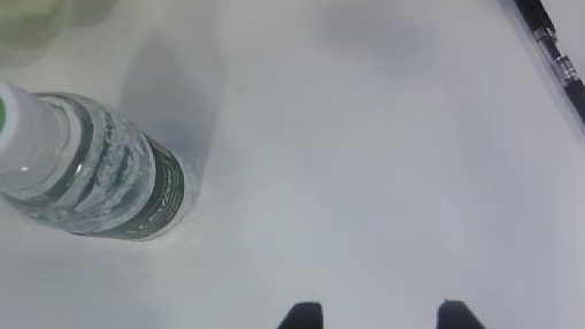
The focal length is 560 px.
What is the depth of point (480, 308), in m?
0.365
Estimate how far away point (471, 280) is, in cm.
36.7
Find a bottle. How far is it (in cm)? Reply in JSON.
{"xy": [83, 171], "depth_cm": 23.5}
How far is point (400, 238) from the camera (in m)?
0.368
